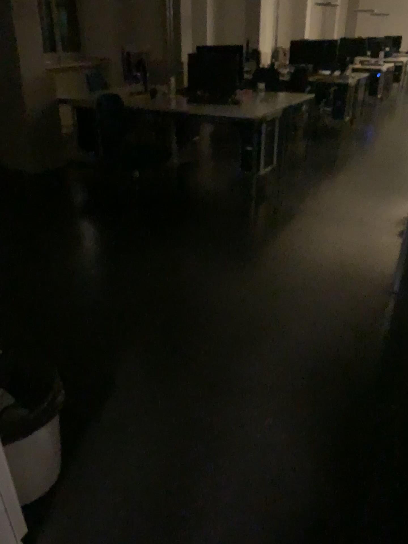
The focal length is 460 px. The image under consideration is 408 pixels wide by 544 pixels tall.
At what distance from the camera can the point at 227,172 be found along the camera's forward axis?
483 cm

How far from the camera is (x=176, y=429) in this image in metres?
1.75

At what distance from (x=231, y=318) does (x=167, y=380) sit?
0.57 meters

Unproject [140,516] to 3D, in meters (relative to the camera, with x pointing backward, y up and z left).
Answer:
(-1.44, -0.79, 0.20)

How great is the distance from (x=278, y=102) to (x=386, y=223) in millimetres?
1711

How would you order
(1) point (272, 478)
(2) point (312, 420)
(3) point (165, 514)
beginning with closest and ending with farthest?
(3) point (165, 514) → (1) point (272, 478) → (2) point (312, 420)

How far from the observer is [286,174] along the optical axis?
470 cm

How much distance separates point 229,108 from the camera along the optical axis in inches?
169

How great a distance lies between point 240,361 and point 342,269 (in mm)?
1138

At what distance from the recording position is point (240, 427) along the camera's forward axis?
1761mm

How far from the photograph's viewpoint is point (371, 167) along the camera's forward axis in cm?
487

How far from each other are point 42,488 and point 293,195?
3274 mm

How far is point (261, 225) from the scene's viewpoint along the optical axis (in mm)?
3562

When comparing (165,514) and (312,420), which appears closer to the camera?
(165,514)

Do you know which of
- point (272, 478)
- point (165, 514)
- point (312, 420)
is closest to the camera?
point (165, 514)

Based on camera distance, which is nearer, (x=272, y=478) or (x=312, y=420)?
(x=272, y=478)

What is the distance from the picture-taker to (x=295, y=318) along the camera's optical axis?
2.41 m

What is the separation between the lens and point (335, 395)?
191cm

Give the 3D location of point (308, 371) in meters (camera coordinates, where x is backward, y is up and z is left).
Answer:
(-2.04, -0.47, -0.47)

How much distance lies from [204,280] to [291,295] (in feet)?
1.76

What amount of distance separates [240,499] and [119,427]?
54cm

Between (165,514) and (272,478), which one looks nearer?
(165,514)

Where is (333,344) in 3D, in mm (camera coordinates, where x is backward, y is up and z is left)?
(-2209, -377, -630)
